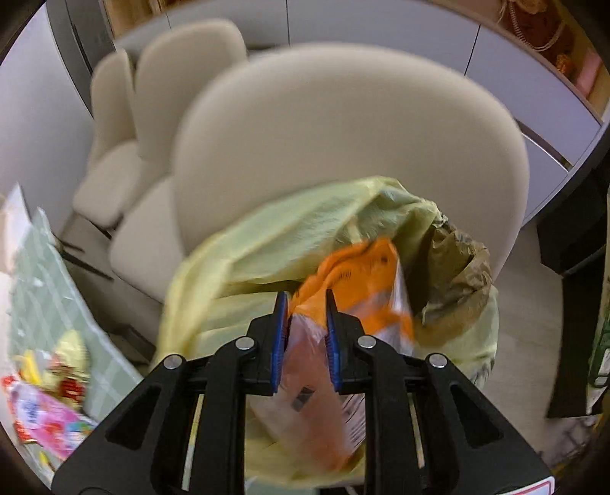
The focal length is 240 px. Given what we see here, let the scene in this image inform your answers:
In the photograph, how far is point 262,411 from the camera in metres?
0.103

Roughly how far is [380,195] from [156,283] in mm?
576

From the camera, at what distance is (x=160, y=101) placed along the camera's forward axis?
46.0 centimetres

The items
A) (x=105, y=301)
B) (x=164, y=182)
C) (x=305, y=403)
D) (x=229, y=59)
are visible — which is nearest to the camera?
(x=305, y=403)

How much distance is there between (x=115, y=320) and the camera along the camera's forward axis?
0.859 m

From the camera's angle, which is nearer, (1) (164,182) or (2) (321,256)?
(2) (321,256)

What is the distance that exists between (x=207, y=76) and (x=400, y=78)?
464mm

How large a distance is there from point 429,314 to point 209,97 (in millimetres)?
232

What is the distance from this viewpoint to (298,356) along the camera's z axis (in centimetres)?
10.1

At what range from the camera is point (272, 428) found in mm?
102

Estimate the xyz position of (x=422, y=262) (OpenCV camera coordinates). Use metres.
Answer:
(0.101, 0.016, 0.177)

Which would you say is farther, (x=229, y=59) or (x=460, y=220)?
(x=229, y=59)

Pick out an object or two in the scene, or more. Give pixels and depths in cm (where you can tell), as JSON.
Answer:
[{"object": "yellow-green trash bag", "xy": [267, 244], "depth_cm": 15.2}, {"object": "green checked table", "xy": [50, 267]}, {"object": "beige chair", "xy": [343, 133], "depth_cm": 15.8}]

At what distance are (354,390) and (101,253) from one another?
62.82 inches

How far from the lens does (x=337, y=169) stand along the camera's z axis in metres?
0.172

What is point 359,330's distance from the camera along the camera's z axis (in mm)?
86

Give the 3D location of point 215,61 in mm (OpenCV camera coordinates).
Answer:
(-188, -393, 368)

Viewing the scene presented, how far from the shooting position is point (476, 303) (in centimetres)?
12.8
